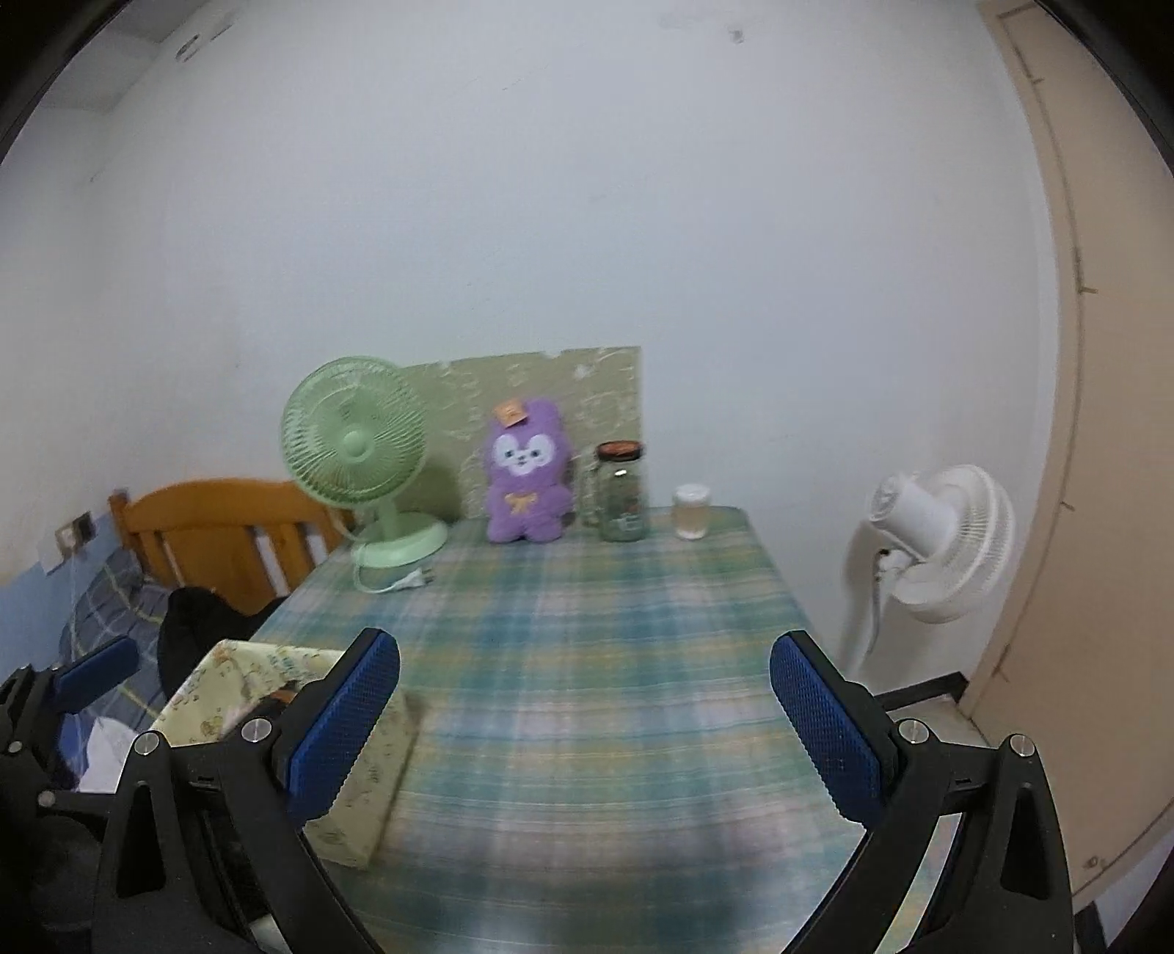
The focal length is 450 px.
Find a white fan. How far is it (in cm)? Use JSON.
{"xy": [947, 521], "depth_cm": 57.1}
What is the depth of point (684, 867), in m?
0.230
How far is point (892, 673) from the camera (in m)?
0.966
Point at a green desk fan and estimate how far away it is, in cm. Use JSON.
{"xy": [352, 422], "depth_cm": 53.5}
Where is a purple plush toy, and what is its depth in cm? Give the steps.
Position in the image: (527, 498)
Edge pixels: (526, 401), (530, 539)
Apparent span = sqrt((530 - 526)**2 + (539 - 401)**2) = 138 px
True span ~ 21.8 cm
Depth = focal length * true span / apparent span = 450 * 21.8 / 138 = 71.1 cm
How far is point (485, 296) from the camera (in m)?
0.661
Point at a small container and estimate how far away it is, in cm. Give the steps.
Position in the image: (690, 501)
Edge pixels: (689, 539), (692, 484)
Apparent span = sqrt((692 - 689)**2 + (539 - 484)**2) = 55 px
True span ~ 8.5 cm
Depth = focal length * true span / apparent span = 450 * 8.5 / 55 = 69.5 cm
